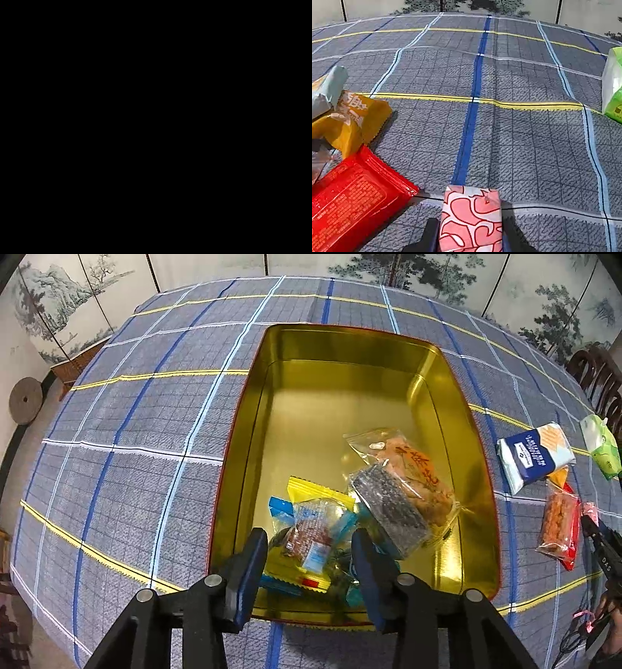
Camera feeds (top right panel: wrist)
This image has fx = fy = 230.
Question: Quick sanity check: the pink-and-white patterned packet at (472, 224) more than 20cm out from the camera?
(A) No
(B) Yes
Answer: (A)

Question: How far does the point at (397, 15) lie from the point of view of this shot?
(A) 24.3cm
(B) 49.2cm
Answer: (B)

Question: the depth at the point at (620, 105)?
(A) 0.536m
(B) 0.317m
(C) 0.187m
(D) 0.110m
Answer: (C)

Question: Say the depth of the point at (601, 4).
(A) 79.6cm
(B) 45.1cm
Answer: (A)

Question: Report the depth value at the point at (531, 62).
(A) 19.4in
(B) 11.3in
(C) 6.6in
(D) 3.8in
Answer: (B)

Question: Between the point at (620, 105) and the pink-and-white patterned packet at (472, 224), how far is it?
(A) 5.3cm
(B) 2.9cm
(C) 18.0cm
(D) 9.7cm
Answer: (C)

